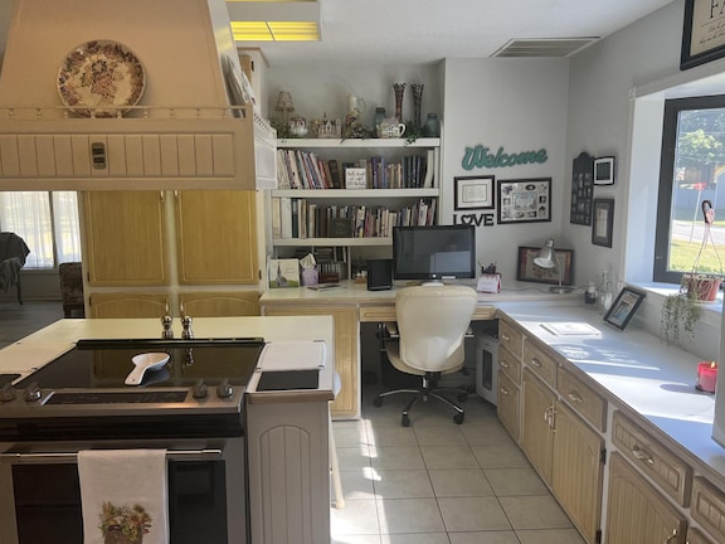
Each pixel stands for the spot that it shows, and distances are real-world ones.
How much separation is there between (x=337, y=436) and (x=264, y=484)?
1598 mm

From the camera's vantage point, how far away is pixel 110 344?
2438 mm

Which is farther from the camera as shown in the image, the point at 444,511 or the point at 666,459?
the point at 444,511

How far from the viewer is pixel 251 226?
361cm

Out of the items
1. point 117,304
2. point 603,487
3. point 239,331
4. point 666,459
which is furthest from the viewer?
point 117,304

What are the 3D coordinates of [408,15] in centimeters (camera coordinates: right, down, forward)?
(24, -134, 298)

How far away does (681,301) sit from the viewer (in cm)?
257

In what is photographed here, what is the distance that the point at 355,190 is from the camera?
4.04 meters

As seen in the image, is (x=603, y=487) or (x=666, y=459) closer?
(x=666, y=459)

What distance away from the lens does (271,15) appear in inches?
111

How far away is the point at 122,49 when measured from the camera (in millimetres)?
1992

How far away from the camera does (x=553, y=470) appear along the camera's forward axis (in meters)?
2.77

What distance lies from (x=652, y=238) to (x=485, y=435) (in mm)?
1520

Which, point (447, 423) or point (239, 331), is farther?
point (447, 423)

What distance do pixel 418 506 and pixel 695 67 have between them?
2409mm

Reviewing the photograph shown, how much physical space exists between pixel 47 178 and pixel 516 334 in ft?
8.06

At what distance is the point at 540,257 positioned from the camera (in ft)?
12.4

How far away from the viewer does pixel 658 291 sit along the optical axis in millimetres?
2917

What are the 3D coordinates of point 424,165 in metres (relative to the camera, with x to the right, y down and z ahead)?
(0.45, -0.77, 4.11)

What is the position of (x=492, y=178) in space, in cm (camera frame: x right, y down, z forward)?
(93, -67, 408)

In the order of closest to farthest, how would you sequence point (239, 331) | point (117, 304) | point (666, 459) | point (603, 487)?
point (666, 459)
point (603, 487)
point (239, 331)
point (117, 304)

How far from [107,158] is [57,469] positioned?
1036 mm

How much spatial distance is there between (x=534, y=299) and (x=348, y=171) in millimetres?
1548
